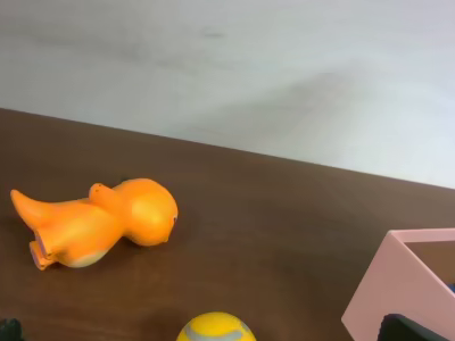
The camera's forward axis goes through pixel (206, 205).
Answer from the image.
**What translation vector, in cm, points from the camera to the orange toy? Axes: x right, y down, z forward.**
(-10.5, 1.8, 30.6)

